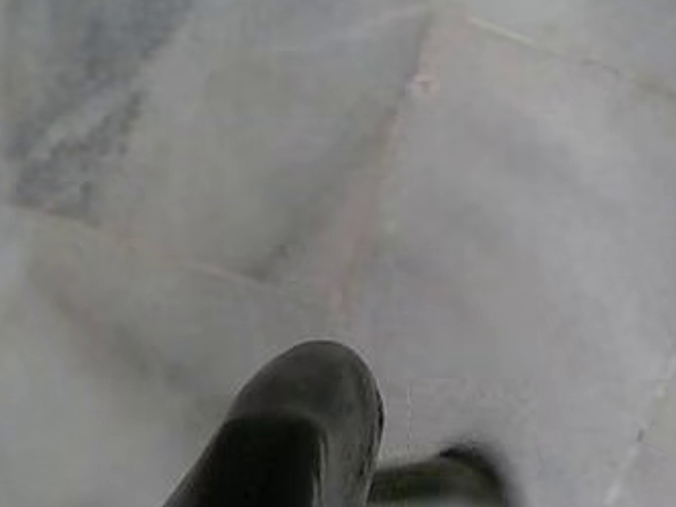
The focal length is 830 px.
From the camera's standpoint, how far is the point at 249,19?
66.8 centimetres

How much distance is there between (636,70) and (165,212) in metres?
0.377

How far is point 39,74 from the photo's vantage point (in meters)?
0.697

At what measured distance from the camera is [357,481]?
3.18 inches

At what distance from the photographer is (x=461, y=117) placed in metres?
0.630

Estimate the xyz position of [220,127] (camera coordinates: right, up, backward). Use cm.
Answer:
(-9.0, 9.7, -66.5)

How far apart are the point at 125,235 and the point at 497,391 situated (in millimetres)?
318

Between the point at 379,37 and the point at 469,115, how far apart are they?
0.092 meters

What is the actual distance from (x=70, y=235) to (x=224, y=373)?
0.168m

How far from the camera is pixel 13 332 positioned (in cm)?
67.8

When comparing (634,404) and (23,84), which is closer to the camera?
(634,404)

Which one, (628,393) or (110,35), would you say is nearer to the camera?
(628,393)

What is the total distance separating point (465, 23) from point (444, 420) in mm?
301

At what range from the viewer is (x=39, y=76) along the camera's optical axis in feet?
2.285

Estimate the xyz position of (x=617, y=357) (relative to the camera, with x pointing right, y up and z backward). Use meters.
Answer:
(0.208, -0.077, -0.592)

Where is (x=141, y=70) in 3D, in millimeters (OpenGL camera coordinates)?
(-154, 143, -681)

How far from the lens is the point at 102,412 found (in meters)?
0.658

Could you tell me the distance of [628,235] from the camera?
0.600 meters

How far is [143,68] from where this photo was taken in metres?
0.681

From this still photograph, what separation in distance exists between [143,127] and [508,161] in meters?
0.288
